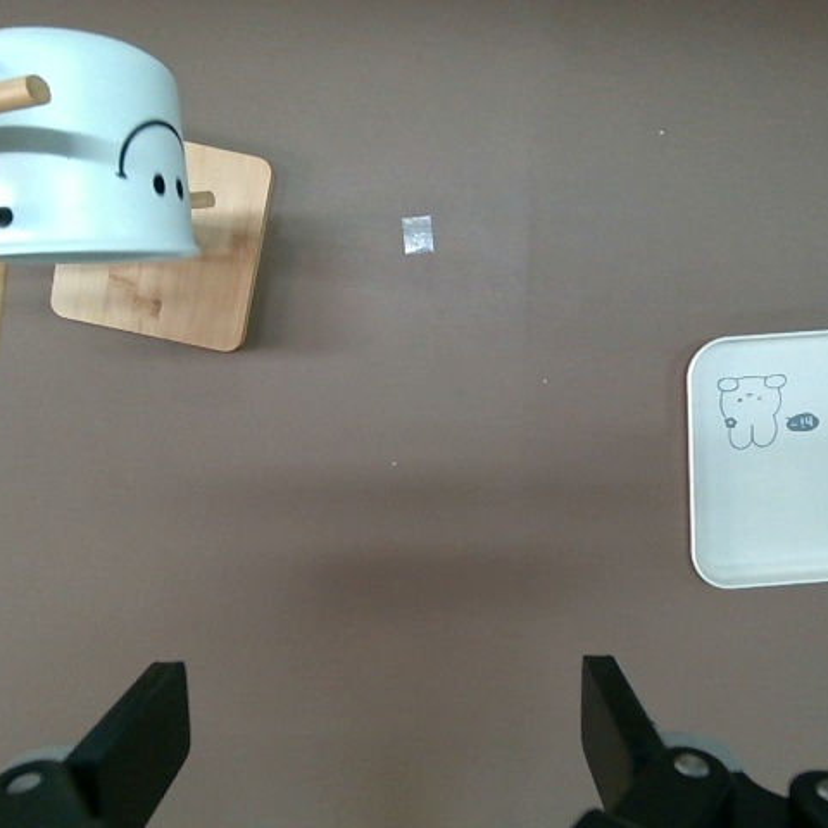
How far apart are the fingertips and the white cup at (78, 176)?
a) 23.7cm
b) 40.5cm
a
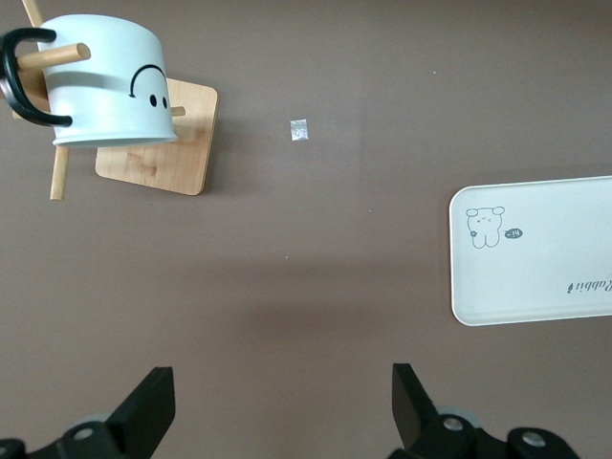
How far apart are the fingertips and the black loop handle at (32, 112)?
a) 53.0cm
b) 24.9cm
b
